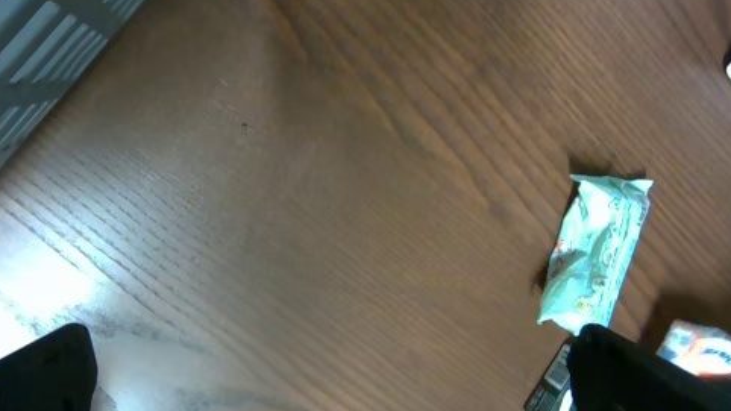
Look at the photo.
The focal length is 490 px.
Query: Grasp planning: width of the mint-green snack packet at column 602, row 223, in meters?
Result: 0.049 meters
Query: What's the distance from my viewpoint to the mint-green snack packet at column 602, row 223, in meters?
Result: 0.334 meters
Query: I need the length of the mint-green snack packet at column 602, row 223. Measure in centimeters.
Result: 11.0 centimeters
